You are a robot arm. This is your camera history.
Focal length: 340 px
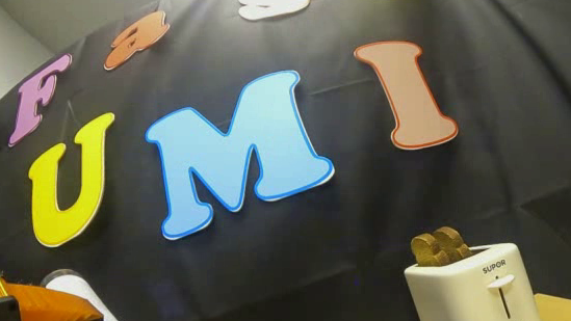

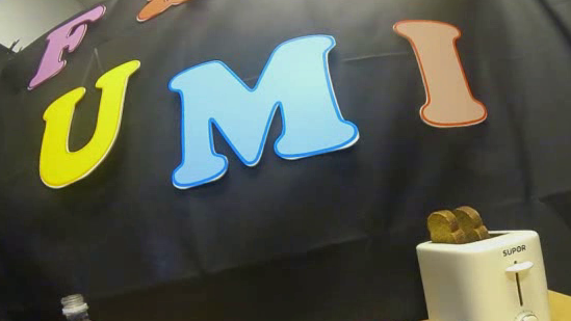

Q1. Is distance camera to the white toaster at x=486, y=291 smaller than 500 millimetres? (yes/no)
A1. Yes

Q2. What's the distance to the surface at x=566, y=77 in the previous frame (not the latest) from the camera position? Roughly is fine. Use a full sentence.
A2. Along the camera's viewing axis, the surface at x=566, y=77 in the previous frame (not the latest) is 506 millimetres out.

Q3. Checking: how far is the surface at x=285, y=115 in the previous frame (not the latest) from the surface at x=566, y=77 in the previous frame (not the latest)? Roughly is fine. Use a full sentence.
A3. A string stretched from the surface at x=285, y=115 in the previous frame (not the latest) to the surface at x=566, y=77 in the previous frame (not the latest) would measure 616 millimetres.

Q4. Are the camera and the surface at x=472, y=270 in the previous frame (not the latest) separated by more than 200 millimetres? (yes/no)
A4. Yes

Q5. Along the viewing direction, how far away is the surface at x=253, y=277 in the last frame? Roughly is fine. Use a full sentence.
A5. From the lens, the surface at x=253, y=277 in the last frame is about 605 millimetres away.

